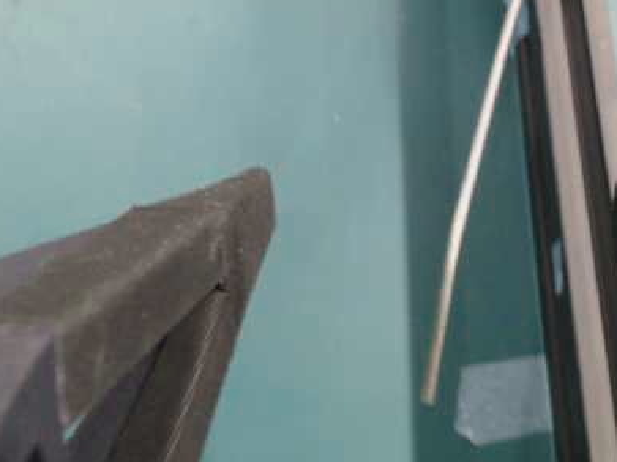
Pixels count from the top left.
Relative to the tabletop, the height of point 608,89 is 4 centimetres.
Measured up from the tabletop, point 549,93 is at 4 centimetres.
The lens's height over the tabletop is 22 centimetres.
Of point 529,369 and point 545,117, point 529,369 is lower.
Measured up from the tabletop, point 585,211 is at 4 centimetres.
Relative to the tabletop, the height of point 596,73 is 4 centimetres.
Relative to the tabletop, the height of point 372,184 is 0 centimetres.
